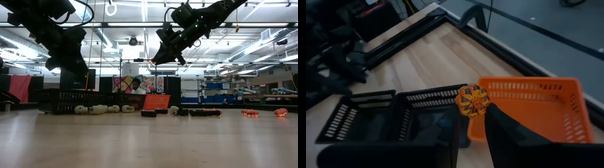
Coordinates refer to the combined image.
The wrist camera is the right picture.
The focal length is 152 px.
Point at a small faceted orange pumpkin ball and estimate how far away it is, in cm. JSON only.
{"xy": [472, 101], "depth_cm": 10.4}
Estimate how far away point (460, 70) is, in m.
0.380
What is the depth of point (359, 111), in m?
0.388
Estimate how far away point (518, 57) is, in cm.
33.2
